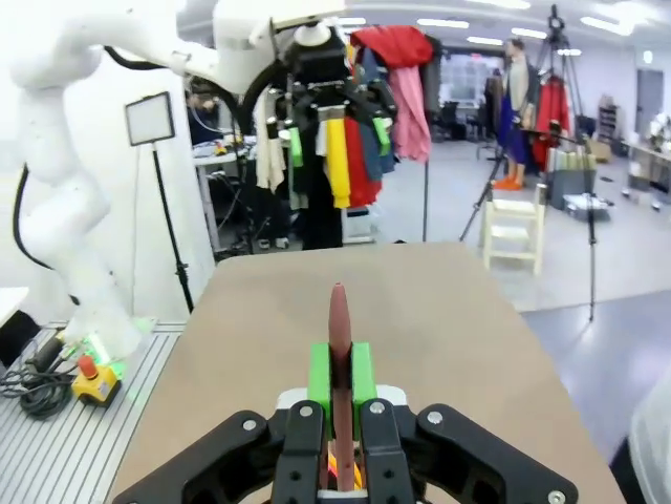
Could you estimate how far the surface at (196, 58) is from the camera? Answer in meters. 0.52 m
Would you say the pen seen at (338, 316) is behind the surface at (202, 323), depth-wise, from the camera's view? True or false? false
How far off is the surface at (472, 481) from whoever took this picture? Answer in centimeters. 9 cm
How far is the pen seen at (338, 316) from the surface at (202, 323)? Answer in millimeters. 583 mm
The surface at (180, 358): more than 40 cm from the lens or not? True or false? true
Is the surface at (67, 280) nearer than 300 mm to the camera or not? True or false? false
